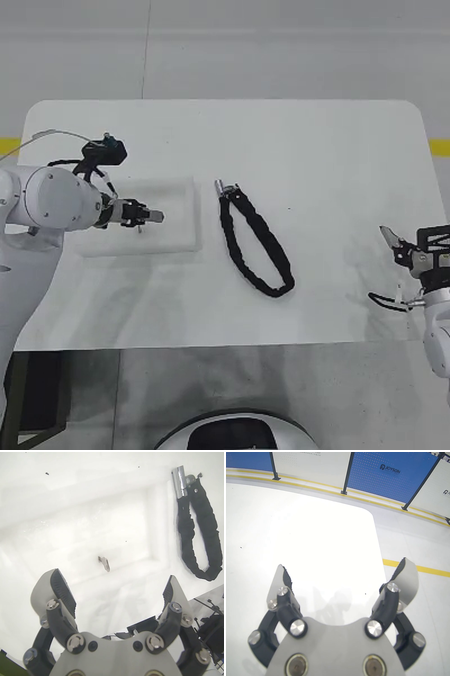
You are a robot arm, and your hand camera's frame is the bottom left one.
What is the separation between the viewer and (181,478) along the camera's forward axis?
0.178m

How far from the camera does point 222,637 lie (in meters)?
1.233

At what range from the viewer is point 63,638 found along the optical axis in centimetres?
6.3

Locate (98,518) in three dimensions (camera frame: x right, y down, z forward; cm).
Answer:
(-2.2, -7.3, 17.4)

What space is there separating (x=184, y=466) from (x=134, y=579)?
22.8 cm

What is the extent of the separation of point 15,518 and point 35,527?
0.110ft

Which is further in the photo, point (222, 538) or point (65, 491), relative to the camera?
point (222, 538)

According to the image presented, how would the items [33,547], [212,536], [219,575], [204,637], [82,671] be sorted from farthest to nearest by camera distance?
[204,637] > [219,575] > [212,536] > [33,547] > [82,671]

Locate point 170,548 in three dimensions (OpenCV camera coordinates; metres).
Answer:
(0.136, -0.035, 0.245)

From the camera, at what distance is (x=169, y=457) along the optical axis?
0.176 meters

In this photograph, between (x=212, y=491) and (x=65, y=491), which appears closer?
(x=65, y=491)

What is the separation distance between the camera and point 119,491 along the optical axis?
149mm

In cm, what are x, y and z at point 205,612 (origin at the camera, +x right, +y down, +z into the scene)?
(183.5, 93.8, 192.1)

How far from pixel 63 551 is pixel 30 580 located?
7.8 centimetres

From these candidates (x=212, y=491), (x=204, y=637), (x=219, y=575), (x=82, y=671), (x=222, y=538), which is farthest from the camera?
(x=204, y=637)

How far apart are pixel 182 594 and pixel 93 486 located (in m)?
0.186

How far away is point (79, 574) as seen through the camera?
0.649ft

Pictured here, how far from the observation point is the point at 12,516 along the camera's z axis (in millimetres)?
121

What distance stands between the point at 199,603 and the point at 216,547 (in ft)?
6.978

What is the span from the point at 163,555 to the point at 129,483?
12.3 cm

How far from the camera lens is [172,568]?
0.881 ft

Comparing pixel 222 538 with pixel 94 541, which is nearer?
pixel 94 541

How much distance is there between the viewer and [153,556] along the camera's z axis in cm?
20.8
